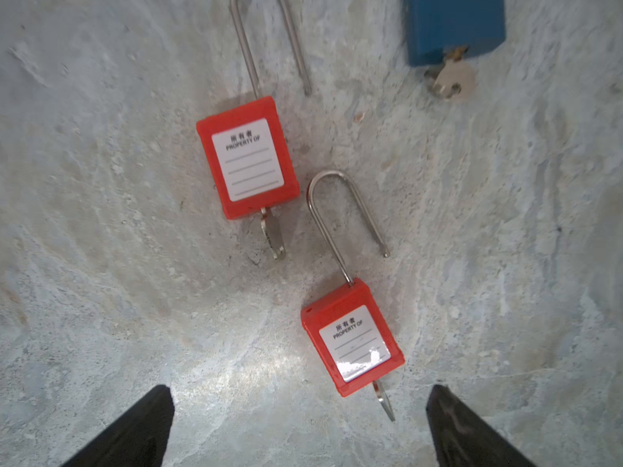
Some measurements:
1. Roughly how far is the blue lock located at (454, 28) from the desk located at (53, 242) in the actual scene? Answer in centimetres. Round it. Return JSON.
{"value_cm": 23}
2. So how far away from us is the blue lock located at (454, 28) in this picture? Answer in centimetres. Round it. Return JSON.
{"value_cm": 14}
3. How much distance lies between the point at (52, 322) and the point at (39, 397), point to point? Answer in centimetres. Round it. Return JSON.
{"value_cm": 5}
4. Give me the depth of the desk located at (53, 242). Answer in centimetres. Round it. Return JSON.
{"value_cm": 14}
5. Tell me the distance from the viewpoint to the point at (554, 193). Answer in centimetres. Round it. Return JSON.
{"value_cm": 16}
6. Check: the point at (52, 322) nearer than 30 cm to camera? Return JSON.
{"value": true}
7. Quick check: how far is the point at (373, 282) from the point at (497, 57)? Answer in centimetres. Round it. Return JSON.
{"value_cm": 13}
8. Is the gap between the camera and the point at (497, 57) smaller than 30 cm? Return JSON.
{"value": true}
